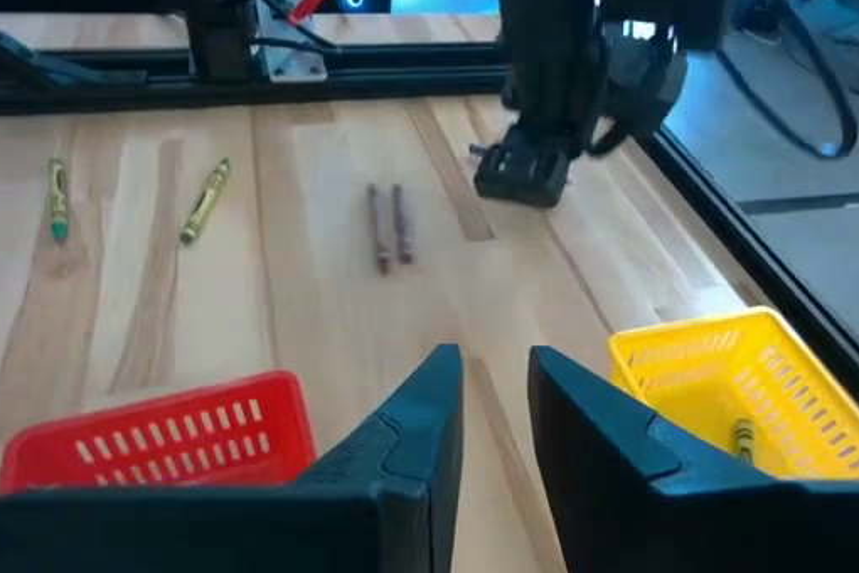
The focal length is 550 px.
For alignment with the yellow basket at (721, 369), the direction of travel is right.
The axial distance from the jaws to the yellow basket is nineteen centimetres.
